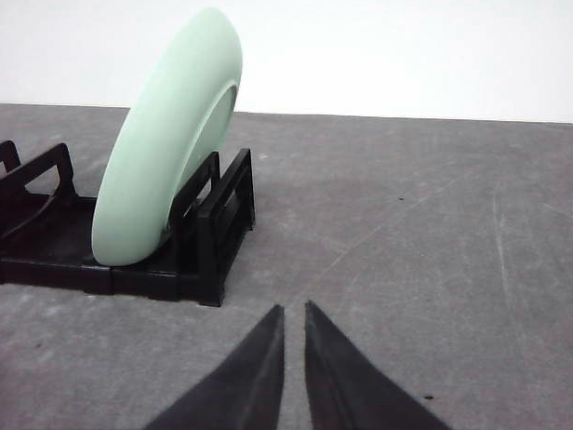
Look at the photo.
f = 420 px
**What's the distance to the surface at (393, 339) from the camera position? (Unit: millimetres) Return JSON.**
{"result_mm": 281}

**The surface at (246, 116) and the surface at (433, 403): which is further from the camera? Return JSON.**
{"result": "surface at (246, 116)"}

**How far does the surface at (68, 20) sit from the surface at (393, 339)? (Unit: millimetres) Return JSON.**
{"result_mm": 709}

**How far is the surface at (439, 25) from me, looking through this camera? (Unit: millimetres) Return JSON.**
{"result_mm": 628}

